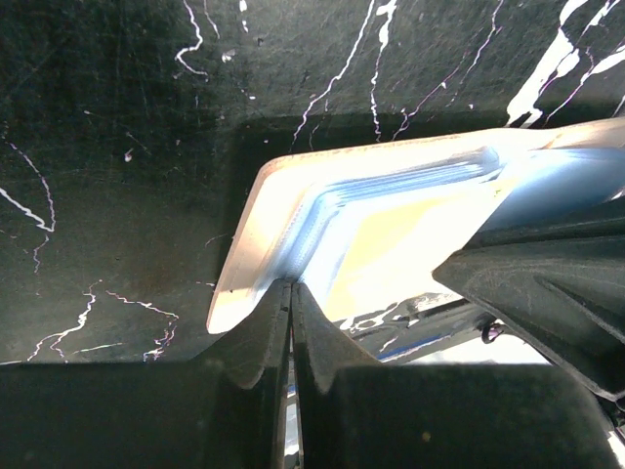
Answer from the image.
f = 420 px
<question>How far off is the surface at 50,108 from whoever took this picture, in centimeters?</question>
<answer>The surface at 50,108 sits about 7.0 centimeters away.</answer>
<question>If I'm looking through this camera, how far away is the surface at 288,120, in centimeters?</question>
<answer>It's about 9.5 centimeters away.</answer>
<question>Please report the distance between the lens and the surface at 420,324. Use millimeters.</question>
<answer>Looks like 331 millimeters.</answer>
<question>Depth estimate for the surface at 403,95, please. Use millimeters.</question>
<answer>I'd estimate 105 millimeters.</answer>
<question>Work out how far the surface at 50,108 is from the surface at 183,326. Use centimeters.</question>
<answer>They're about 10.6 centimeters apart.</answer>
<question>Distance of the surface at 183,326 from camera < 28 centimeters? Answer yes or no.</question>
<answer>yes</answer>
